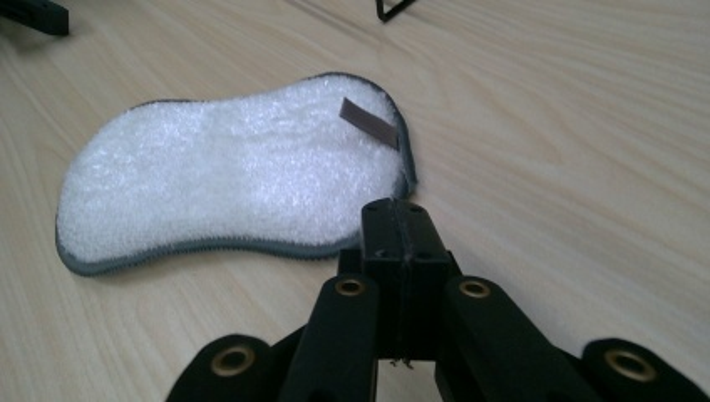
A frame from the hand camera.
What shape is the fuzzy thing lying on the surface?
It's a rounded, elongated shape that curves in at the middle, a bit like a peanut.
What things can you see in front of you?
A fuzzy pad with a tag, a wooden-looking surface, my black gripper, and parts of dark objects at the top edge.
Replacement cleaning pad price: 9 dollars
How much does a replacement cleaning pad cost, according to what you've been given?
A replacement cleaning pad costs 9 dollars.
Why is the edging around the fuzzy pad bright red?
The edging isn't bright red; it's a dark grey.
How far is the small dark tag at (369,123) away from point (305,20)? Tell me briefly.
Somewhere around 12.5 cm.
